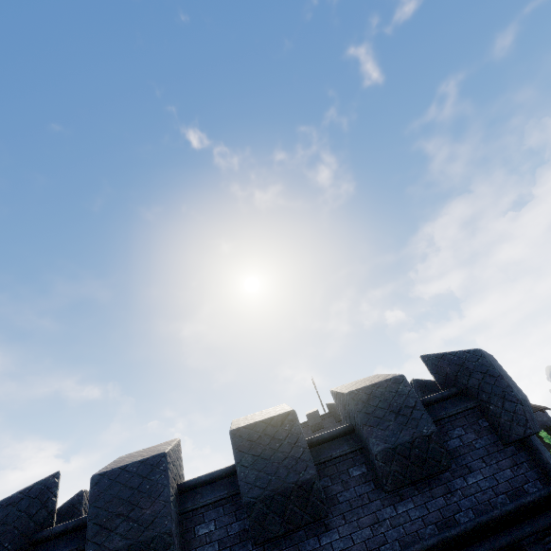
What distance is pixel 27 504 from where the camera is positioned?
540 centimetres

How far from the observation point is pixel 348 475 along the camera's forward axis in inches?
224

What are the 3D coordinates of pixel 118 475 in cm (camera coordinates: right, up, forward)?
(-283, -367, 528)

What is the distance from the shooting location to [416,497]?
17.9 feet

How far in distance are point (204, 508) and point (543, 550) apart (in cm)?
593

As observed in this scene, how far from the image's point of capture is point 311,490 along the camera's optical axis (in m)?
5.17

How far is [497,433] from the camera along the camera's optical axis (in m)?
6.12

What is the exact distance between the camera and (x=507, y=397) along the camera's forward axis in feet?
20.3

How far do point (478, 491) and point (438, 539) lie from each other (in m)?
1.19

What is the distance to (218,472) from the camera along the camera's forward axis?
5.75m

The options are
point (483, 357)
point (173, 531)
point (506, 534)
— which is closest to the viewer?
point (173, 531)

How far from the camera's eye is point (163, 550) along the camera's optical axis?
4682mm

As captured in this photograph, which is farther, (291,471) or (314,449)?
(314,449)

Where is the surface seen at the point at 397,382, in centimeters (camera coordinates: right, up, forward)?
(257, -235, 635)

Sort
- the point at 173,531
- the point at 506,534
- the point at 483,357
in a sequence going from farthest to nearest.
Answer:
the point at 483,357 > the point at 506,534 > the point at 173,531

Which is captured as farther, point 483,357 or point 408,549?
point 483,357

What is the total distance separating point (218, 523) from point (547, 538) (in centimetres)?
603

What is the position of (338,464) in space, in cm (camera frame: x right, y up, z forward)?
(123, -377, 580)

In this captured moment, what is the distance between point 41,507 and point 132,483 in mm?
2008

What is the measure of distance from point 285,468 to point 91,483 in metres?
3.47

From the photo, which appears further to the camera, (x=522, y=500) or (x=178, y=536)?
(x=522, y=500)

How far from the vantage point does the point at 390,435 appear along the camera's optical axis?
5.68 m

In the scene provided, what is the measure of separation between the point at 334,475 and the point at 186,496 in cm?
285
